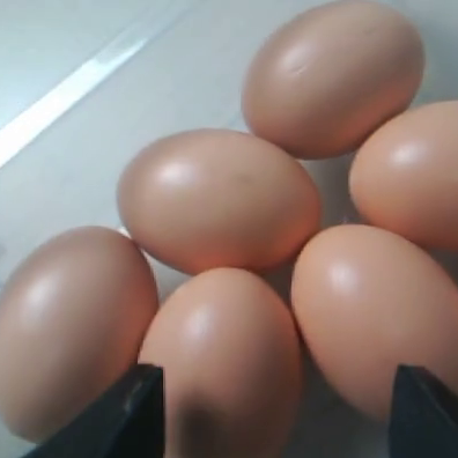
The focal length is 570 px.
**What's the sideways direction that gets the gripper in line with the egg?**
right

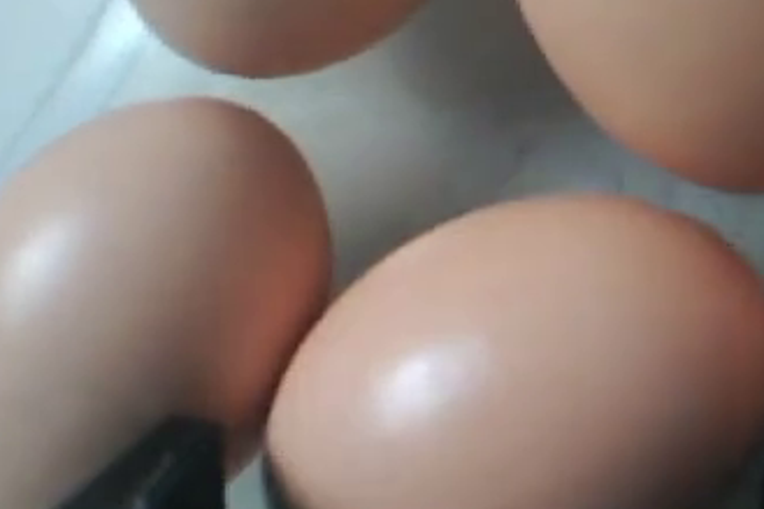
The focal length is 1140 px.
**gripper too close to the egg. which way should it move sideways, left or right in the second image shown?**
right

